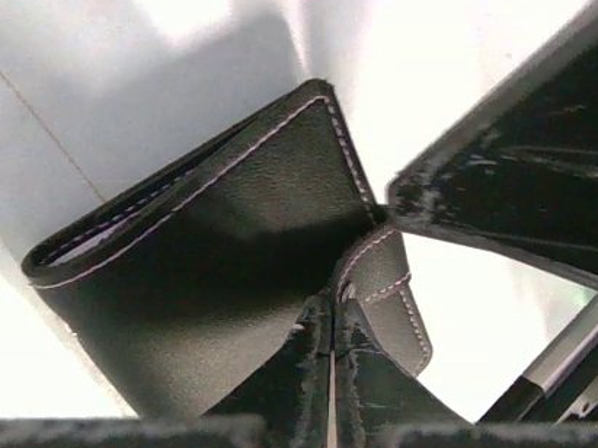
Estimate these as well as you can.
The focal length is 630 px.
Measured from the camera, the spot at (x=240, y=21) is 13.9 cm away.
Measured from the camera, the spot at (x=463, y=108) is 19.1 cm away.
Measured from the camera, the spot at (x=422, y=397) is 8.6 cm away.
